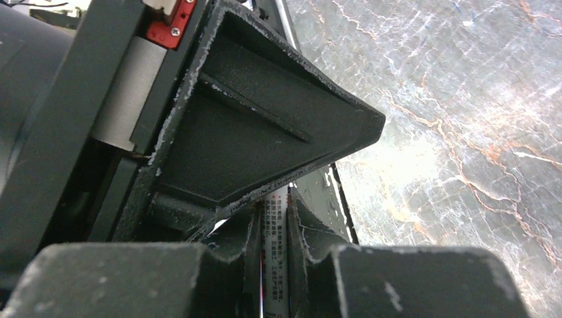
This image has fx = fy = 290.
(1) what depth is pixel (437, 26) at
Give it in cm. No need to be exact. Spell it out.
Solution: twenty-four centimetres
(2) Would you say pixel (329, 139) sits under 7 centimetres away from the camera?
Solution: no
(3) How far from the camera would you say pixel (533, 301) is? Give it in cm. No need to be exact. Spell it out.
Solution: eighteen centimetres
